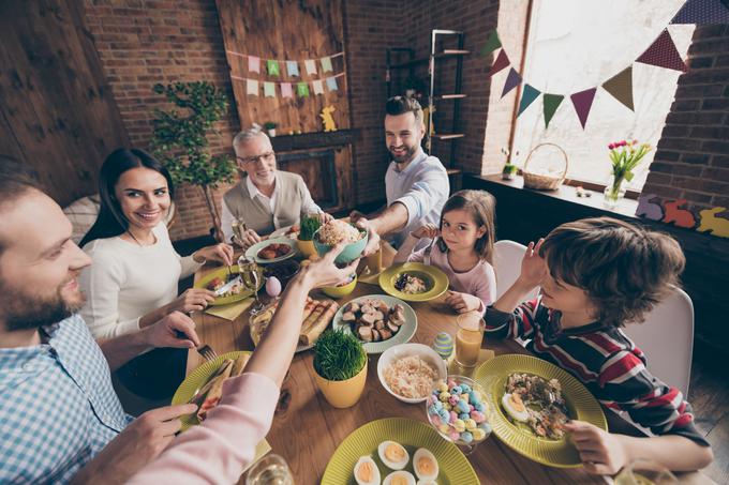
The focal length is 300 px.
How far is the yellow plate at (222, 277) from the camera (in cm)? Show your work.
Edge pixels: (193, 287), (261, 271)
Physical size ≈ 36.9 cm
Size in pixels = sqrt((261 - 193)^2 + (287 - 271)^2) = 70 px
Depth = focal length * physical size / size in pixels = 300 * 36.9 / 70 = 158.1 cm
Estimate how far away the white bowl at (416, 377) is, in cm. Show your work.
Edge pixels: (376, 373), (447, 373)
Physical size ≈ 23.4 cm
Size in pixels = 447 - 376 = 71 px
Depth = focal length * physical size / size in pixels = 300 * 23.4 / 71 = 98.9 cm
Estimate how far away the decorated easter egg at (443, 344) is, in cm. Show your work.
Edge pixels: (443, 332), (443, 359)
Physical size ≈ 9.4 cm
Size in pixels = 359 - 332 = 27 px
Depth = focal length * physical size / size in pixels = 300 * 9.4 / 27 = 104.4 cm
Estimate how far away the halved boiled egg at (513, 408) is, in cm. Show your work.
Edge pixels: (506, 392), (522, 423)
Physical size ≈ 9.8 cm
Size in pixels = sqrt((522 - 506)^2 + (423 - 392)^2) = 35 px
Depth = focal length * physical size / size in pixels = 300 * 9.8 / 35 = 84.0 cm
